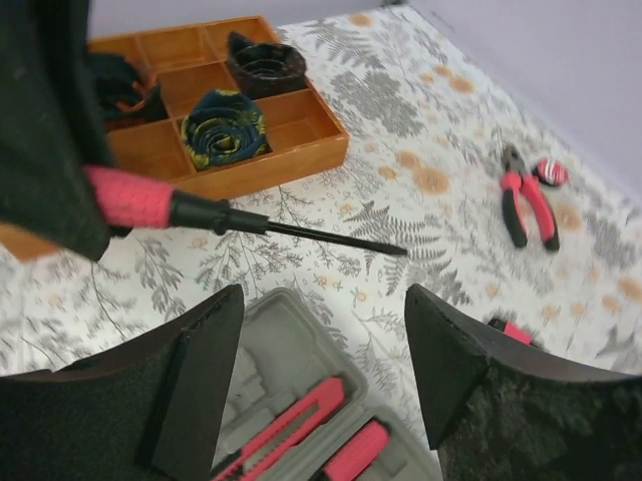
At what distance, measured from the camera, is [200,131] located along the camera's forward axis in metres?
0.416

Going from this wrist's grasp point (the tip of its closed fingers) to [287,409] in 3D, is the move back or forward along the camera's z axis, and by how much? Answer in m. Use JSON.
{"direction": "forward", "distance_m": 0.165}

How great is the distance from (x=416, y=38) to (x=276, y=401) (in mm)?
620

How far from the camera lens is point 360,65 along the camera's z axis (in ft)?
1.955

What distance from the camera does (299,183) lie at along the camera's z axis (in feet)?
1.491

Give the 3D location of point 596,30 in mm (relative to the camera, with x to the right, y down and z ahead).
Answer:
(341, -270, 488)

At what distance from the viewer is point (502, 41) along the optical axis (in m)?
0.604

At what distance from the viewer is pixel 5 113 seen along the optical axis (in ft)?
0.431

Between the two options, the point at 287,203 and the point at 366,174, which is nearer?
the point at 287,203

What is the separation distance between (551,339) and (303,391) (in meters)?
0.253

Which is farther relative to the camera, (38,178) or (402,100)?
(402,100)

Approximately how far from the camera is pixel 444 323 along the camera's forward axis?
0.335ft

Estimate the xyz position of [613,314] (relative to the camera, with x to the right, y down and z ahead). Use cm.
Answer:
(30.8, 7.4, 41.4)

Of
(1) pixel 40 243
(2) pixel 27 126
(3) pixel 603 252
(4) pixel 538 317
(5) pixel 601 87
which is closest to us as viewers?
(2) pixel 27 126

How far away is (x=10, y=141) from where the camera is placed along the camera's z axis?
0.135 meters

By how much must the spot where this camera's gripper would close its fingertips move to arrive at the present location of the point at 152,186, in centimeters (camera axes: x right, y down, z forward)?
(-7.0, -4.2, 1.1)

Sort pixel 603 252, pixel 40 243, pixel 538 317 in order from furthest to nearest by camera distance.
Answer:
pixel 603 252 → pixel 538 317 → pixel 40 243

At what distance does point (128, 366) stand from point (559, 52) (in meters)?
0.655

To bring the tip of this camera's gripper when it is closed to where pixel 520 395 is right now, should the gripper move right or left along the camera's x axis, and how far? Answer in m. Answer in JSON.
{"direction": "right", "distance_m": 0.032}

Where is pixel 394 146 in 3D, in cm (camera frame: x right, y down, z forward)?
(9.1, -12.7, 50.8)

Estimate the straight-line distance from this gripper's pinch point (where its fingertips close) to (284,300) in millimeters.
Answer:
217

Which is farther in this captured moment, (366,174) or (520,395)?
(366,174)

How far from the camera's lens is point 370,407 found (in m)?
0.331

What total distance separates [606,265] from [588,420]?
49.4 centimetres

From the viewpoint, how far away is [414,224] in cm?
44.4

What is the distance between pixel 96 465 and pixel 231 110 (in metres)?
0.412

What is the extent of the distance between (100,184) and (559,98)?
0.618 meters
